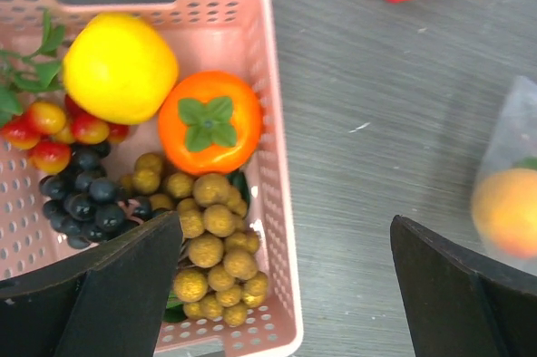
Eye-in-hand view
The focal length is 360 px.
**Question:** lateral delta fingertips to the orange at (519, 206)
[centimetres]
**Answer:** Right: 21.3 cm.

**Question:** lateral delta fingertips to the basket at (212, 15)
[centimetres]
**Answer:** Left: 6.3 cm.

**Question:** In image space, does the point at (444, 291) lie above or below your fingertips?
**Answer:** Below.

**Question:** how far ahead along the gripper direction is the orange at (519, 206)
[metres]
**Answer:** Roughly 0.106 m.

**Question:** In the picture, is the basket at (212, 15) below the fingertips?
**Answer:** No.

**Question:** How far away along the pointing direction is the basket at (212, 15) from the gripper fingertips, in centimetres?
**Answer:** Roughly 20.9 cm.

